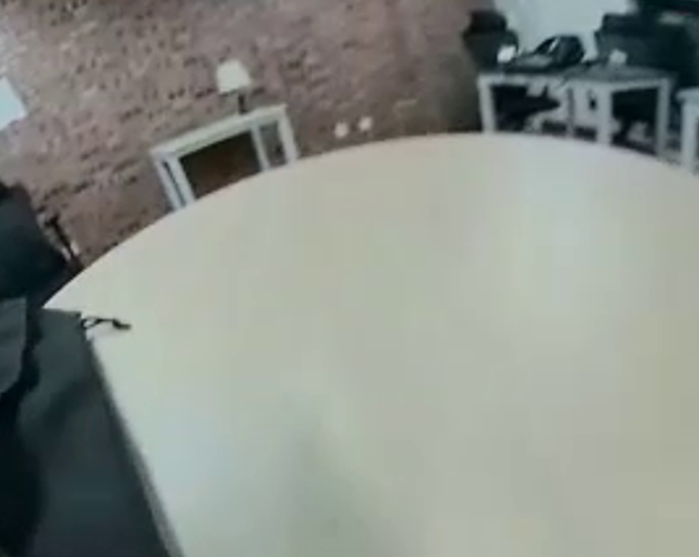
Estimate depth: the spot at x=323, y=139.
Close to 362.2 cm.
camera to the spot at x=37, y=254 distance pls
Estimated at 195.2 cm.
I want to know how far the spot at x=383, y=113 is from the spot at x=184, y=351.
~393.5 cm
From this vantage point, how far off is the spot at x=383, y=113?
It's about 388.6 cm away.
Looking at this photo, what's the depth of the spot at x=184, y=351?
29.7 cm or so.
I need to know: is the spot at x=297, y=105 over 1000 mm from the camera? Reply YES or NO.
YES
